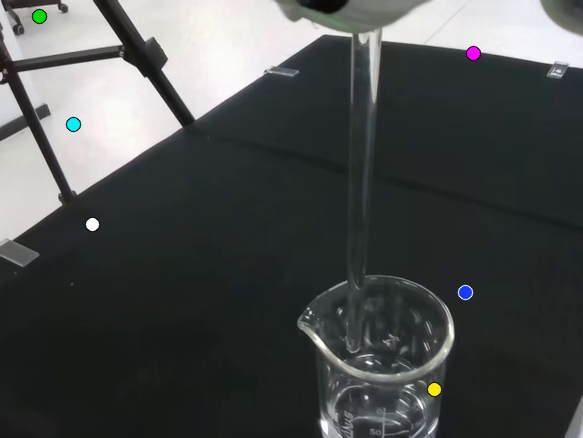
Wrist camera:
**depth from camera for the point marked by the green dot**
Approximately 333.1 cm.

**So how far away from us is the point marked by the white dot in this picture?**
I'd estimate 50.8 cm.

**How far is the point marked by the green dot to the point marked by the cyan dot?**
Best guess: 156.4 cm.

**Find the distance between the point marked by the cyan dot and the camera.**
Around 218.0 cm.

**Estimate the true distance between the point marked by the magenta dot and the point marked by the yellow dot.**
My estimate is 61.1 cm.

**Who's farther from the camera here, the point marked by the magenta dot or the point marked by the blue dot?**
Farther: the point marked by the magenta dot

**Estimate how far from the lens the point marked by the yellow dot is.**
Close to 26.5 cm.

